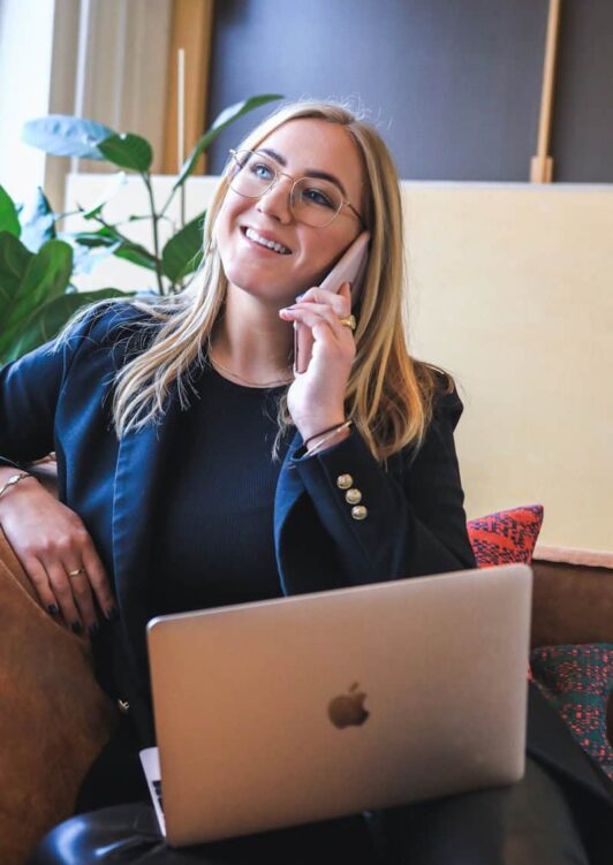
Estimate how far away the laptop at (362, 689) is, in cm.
99.2
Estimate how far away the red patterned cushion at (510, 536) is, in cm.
173.1
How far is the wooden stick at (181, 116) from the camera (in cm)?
315.6
